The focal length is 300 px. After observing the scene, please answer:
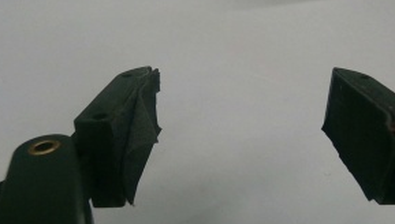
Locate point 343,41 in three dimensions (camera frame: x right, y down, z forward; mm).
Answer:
(123, -59, 237)

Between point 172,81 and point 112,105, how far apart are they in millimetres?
103

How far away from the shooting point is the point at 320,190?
14.5cm

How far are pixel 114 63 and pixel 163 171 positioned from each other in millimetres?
81

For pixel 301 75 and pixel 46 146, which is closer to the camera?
pixel 46 146

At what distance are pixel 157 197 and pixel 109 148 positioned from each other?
65mm

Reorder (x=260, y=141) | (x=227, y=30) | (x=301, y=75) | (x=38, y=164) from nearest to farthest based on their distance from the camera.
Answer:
(x=38, y=164) → (x=260, y=141) → (x=301, y=75) → (x=227, y=30)

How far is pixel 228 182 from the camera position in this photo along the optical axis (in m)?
0.14

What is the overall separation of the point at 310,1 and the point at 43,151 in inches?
10.69

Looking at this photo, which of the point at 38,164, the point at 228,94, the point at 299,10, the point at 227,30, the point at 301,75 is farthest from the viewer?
the point at 299,10

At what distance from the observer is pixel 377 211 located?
0.14 metres

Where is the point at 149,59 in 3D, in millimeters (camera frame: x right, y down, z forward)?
(-30, -34, 195)

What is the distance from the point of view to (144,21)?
0.22 metres

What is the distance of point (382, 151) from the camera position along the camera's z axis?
0.249ft

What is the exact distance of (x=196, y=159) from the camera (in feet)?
0.49

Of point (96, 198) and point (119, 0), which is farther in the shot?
point (119, 0)

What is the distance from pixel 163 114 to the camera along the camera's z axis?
0.17 metres

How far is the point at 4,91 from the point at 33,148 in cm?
11.0

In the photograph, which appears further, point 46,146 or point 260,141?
point 260,141

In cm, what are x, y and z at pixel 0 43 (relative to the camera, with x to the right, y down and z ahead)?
(-11.7, -4.1, 18.9)

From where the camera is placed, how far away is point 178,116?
0.17 meters

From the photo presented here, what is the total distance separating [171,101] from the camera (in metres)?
0.17

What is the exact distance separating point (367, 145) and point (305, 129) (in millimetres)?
89
